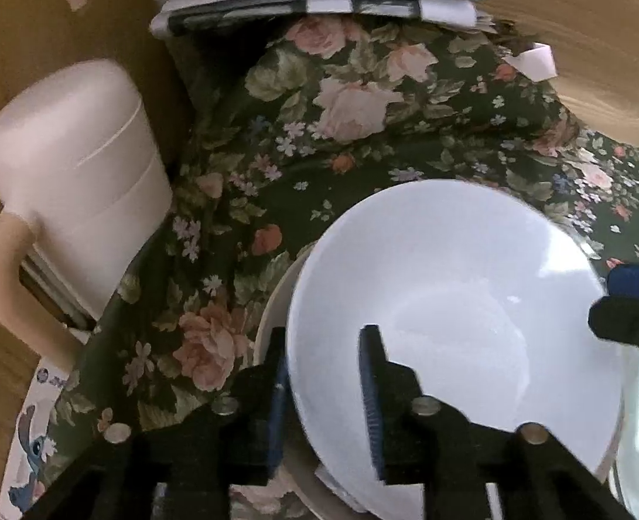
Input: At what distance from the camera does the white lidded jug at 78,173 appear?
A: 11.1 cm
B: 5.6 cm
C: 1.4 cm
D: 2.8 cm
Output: A
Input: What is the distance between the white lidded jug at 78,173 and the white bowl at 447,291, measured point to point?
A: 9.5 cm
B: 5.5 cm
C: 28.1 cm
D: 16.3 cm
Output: D
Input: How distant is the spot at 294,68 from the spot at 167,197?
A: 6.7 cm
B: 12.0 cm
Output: B
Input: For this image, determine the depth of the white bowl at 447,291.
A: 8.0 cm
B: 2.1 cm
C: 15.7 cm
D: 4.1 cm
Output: C
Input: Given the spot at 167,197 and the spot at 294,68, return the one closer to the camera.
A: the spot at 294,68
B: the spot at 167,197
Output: B
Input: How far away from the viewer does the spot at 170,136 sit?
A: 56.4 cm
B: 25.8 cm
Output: B
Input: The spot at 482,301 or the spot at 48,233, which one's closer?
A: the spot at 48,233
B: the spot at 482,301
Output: A
